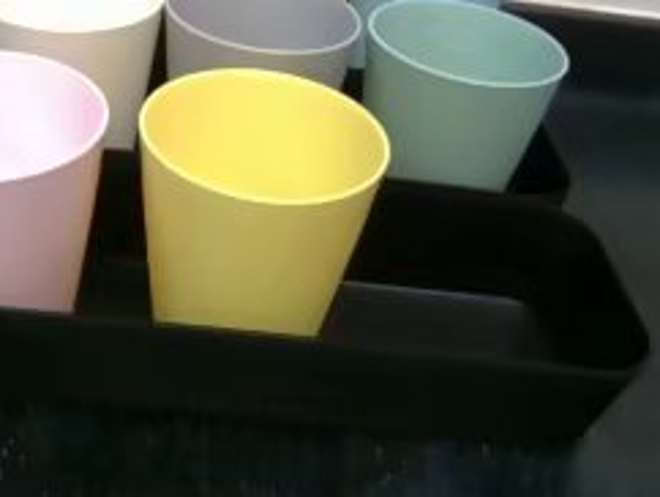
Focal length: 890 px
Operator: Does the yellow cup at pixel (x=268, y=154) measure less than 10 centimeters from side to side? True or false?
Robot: True
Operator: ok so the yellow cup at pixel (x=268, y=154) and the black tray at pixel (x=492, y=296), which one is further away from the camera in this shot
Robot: The black tray is further away.
